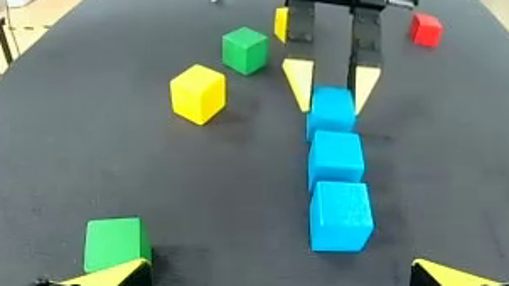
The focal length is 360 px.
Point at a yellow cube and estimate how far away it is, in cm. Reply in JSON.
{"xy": [199, 90], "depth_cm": 24.8}
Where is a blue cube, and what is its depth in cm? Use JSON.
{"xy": [341, 216], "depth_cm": 18.6}
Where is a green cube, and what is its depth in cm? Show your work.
Location: (243, 44)
Endpoints: (223, 51), (268, 51)
Size in the image = 268 − 223 = 45 px
Actual size ≈ 4.1 cm
Distance = focal length × actual size / size in the image = 360 × 4.1 / 45 = 32.8 cm
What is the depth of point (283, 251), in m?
0.198
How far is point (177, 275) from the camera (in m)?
0.179
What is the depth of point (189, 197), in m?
0.217
